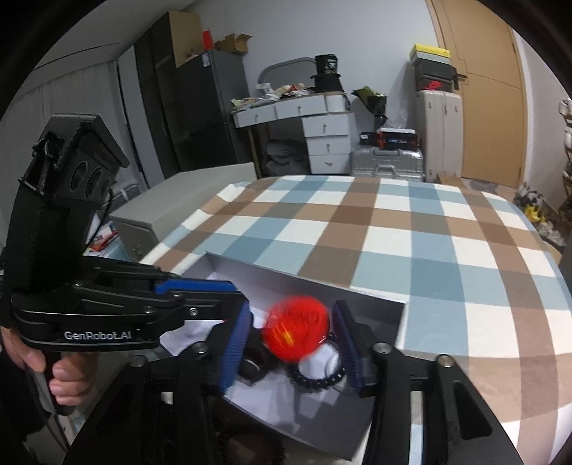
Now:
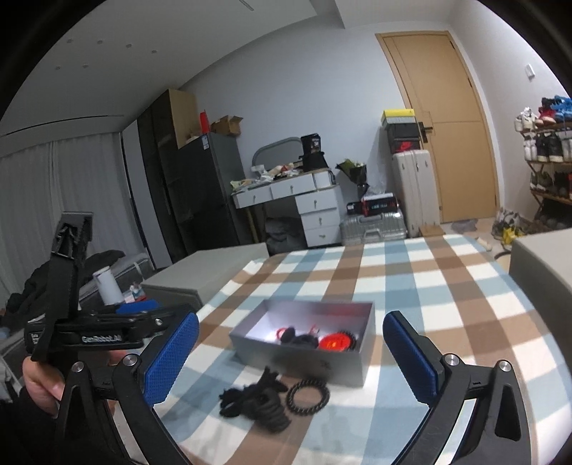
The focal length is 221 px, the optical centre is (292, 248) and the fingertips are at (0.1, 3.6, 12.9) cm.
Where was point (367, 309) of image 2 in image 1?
[395, 312]
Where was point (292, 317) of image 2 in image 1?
[254, 287]
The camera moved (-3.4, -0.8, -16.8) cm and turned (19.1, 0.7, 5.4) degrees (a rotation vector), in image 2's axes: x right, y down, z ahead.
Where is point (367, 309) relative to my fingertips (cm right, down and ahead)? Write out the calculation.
Match in image 1: (395, 312)
Lens distortion: large, but it mostly cancels out here
Corrected for the turn = (395, 312) rotated by (-19.1, -0.7, -5.4) degrees = (419, 391)
Disparity in y = 391 − 309 = 82 px
Pixels from centre = 391 − 248 = 143 px
Depth = (focal length × move down − pixels from centre × move ahead) ÷ disparity = (221 × (-0.8) − 143 × (-16.8)) ÷ 82 = (-176.8 − (-2402.4)) ÷ 82 = 2225.6 ÷ 82 = 27.1 cm
Right of the camera ≈ 9.9 cm
Down from the camera ≈ 8.1 cm
Offset = (right, down, depth) − fingertips = (9.9, 8.1, 27.1) − (0.1, 3.6, 12.9) = (9.8, 4.5, 14.2) cm
Between the fingers? no
